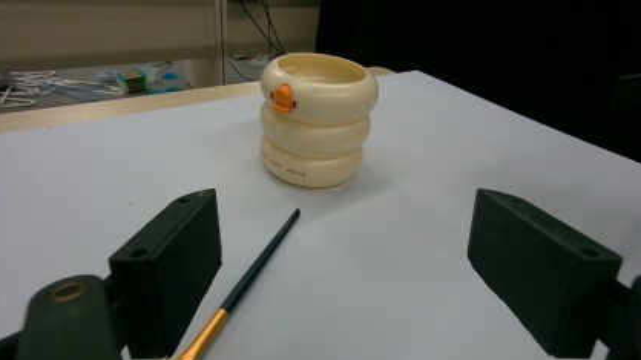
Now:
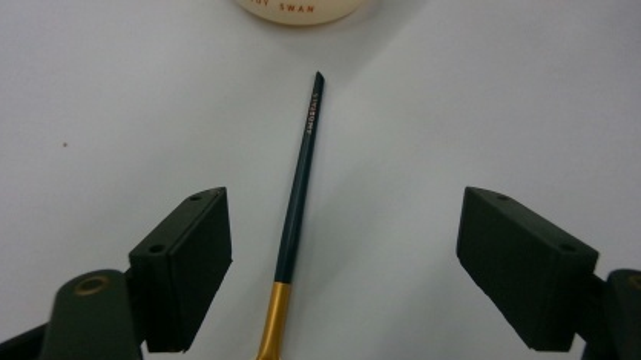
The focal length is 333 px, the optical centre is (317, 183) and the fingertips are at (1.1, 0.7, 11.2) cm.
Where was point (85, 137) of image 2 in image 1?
[144, 203]
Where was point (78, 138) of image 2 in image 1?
[139, 202]
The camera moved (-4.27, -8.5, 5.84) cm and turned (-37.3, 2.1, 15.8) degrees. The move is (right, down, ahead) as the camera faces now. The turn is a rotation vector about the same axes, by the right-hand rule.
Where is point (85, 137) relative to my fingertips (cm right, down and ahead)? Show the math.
In image 1: (144, 203)
Lens distortion: small
Without the rotation = (144, 203) rotated by (37.3, -2.1, -15.8) degrees = (82, 24)
Parallax in y = 24 - 137 = -113 px
Pixels from centre = 24 - 183 = -159 px
Depth = (focal length * move down - pixels from centre * move ahead) / parallax = (333 * (-8.5) - (-159) * 5.84) / (-113) = (-2830.5 - (-928.56)) / (-113) = -1901.94 / (-113) = 16.8 cm
Right of the camera = (x - centre x) * depth / focal length = (85 - 317) * 16.8 / 333 = -11.7 cm
Down from the camera = (y - centre y) * depth / focal length = (137 - 183) * 16.8 / 333 = -2.3 cm
Offset = (right, down, depth) - fingertips = (-11.7, -2.3, 16.8) - (1.1, 0.7, 11.2) = (-12.8, -3.0, 5.6) cm
If I closed now, would that point be between the fingertips? no
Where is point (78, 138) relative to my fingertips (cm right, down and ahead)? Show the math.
In image 1: (139, 202)
Lens distortion: small
Without the rotation = (139, 202) rotated by (37.3, -2.1, -15.8) degrees = (76, 25)
Parallax in y = 25 - 138 = -113 px
Pixels from centre = 25 - 183 = -158 px
Depth = (focal length * move down - pixels from centre * move ahead) / parallax = (333 * (-8.5) - (-158) * 5.84) / (-113) = (-2830.5 - (-922.72)) / (-113) = -1907.78 / (-113) = 16.9 cm
Right of the camera = (x - centre x) * depth / focal length = (78 - 317) * 16.9 / 333 = -12.1 cm
Down from the camera = (y - centre y) * depth / focal length = (138 - 183) * 16.9 / 333 = -2.3 cm
Offset = (right, down, depth) - fingertips = (-12.1, -2.3, 16.9) - (1.1, 0.7, 11.2) = (-13.2, -3.0, 5.7) cm
If I closed now, would that point be between the fingertips? no
